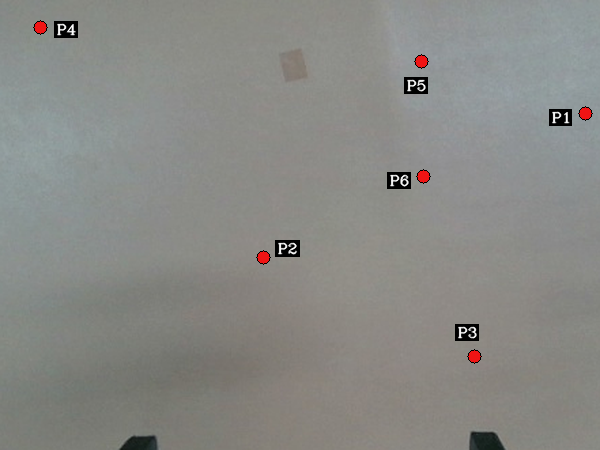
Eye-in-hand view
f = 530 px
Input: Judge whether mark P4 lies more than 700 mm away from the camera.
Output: no
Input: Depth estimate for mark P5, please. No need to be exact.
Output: approx. 543 mm
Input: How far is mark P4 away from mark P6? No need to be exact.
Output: approx. 425 mm
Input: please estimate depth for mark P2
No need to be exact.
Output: approx. 579 mm
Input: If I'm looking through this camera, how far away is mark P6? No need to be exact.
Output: approx. 555 mm
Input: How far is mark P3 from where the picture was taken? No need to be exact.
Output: approx. 571 mm
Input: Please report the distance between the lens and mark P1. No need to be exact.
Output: approx. 533 mm
